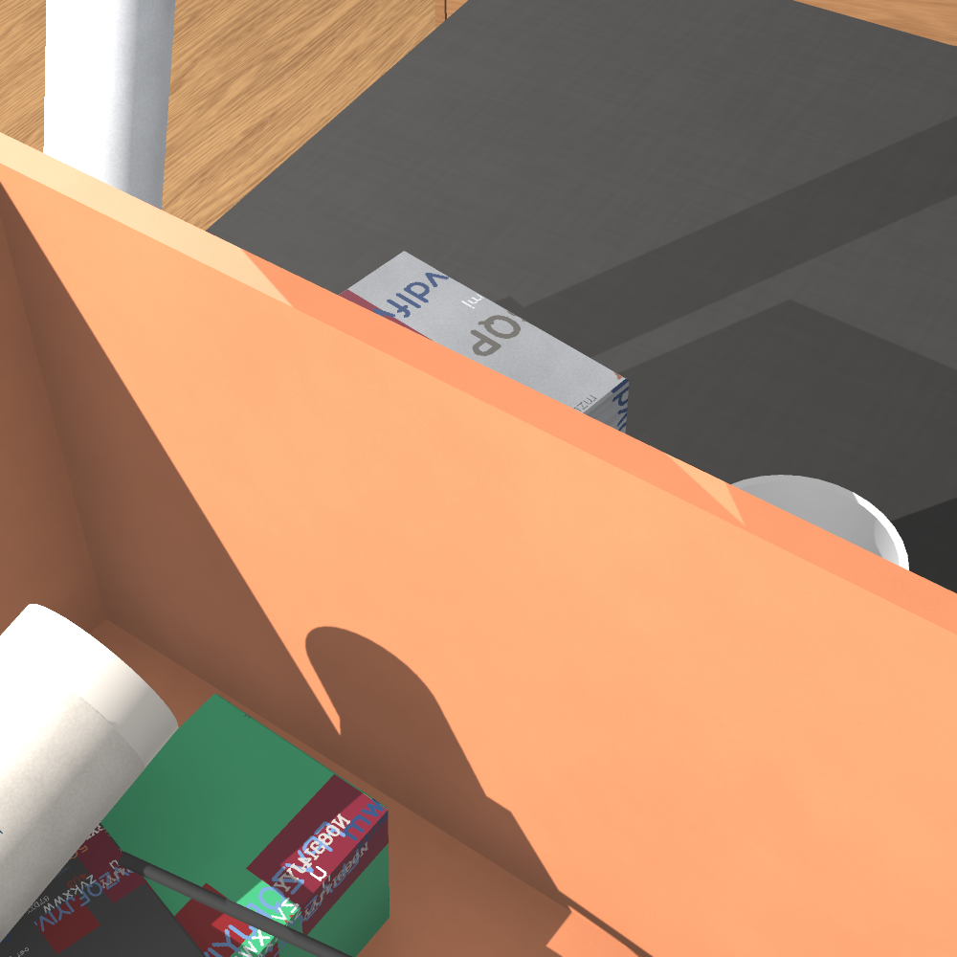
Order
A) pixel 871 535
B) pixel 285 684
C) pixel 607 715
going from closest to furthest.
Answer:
1. pixel 607 715
2. pixel 871 535
3. pixel 285 684

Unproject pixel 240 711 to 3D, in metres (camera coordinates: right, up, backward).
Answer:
(-0.076, -0.074, -0.552)

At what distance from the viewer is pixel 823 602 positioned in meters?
0.405

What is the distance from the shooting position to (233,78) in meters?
2.385

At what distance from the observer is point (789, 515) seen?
410 millimetres

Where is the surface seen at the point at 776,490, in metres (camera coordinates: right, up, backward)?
(0.099, -0.004, -0.576)

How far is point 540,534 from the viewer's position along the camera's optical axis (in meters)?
0.459

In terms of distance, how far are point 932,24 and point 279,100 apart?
35.77 inches

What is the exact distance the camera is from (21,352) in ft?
1.858

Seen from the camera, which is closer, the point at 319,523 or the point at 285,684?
the point at 319,523

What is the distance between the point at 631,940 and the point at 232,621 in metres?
0.174

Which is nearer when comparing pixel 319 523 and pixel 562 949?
pixel 319 523

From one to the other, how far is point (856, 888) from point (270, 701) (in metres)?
0.239

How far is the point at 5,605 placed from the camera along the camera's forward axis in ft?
2.021

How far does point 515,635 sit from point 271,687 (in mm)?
150

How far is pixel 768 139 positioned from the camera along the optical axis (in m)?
0.893

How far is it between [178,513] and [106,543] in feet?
0.201

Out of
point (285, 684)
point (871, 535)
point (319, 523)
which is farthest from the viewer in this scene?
point (285, 684)

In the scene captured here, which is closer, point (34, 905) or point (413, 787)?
point (34, 905)

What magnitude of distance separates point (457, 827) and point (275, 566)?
0.114 m

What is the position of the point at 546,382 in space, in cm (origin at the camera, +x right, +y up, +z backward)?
(2.1, 3.0, -53.7)

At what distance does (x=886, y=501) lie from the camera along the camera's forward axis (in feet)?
2.342

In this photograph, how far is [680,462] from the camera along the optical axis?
42.3cm
